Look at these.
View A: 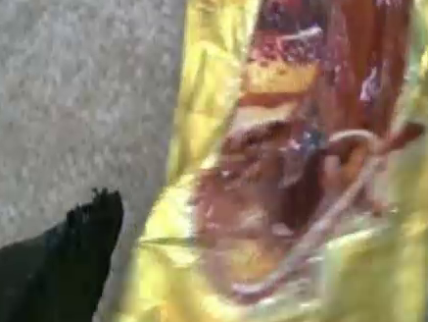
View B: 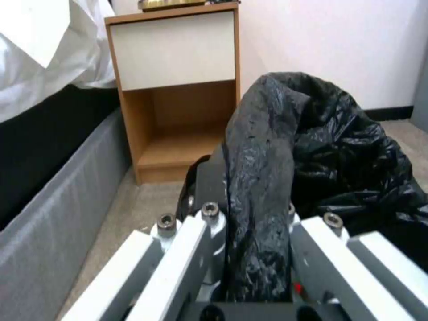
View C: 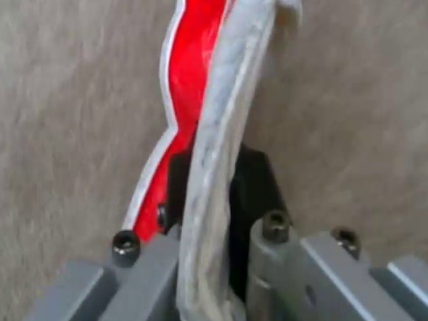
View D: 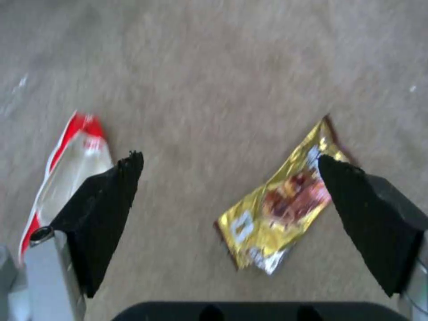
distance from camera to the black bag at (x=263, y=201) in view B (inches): 3.8
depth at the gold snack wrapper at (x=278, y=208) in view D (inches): 11.4
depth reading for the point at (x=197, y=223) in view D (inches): 11.6
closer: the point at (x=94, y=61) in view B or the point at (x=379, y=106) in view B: point at (x=94, y=61) in view B
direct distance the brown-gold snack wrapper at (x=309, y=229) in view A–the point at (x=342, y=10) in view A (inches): 2.1
